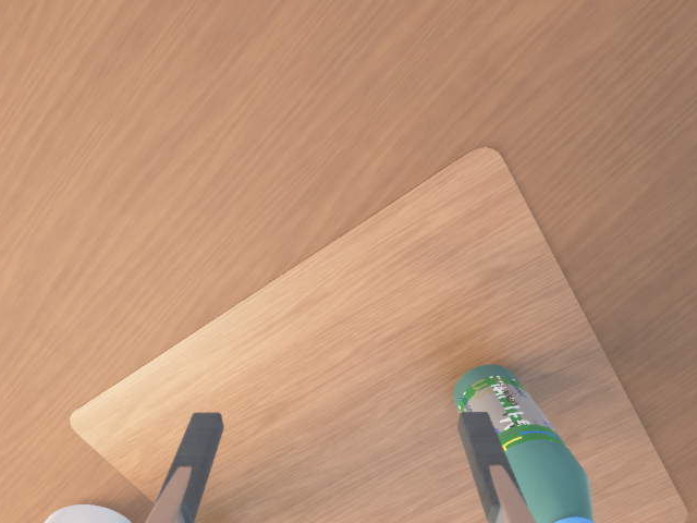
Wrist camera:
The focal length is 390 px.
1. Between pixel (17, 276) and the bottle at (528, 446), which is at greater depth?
Pixel (17, 276).
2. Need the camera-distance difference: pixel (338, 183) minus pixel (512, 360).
-4.3 cm.
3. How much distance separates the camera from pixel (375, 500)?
33.8 cm.
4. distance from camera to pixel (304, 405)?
30.5 cm.
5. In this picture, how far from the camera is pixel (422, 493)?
33.6 cm.
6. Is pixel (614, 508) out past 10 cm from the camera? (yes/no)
Yes.
